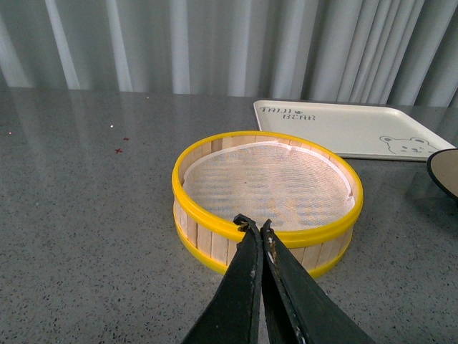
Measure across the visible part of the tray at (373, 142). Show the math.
True size ≈ 38.3 cm
Opposite edges: (259, 126), (438, 136)
Size in pixels = √((438 − 259)² + (136 − 126)²) = 179 px
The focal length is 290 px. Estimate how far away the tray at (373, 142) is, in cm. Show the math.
Depth = focal length × true size ÷ size in pixels = 290 × 38.3 ÷ 179 = 62.1 cm
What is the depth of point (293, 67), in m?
0.723
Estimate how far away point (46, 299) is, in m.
0.249
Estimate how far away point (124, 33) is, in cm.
67.4
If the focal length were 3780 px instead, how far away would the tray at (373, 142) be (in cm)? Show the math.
Depth = focal length × true size ÷ size in pixels = 3780 × 38.3 ÷ 179 = 808.8 cm
